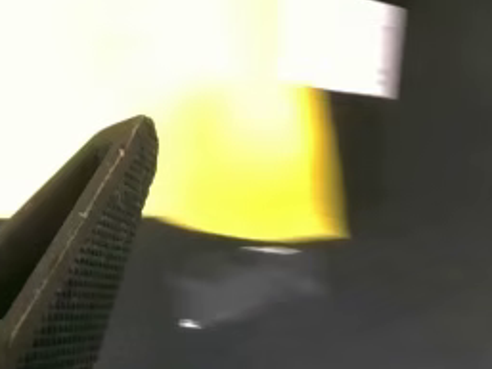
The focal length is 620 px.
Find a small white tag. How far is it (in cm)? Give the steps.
Position in the image: (341, 29)
Opposite edges: (280, 34), (402, 49)
Size in pixels = sqrt((402 - 280)^2 + (49 - 34)^2) = 123 px
Real size: about 4.4 cm
Depth = focal length * real size / size in pixels = 620 * 4.4 / 123 = 22.2 cm
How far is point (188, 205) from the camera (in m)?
0.223
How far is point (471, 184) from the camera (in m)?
0.253
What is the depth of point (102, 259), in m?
0.098
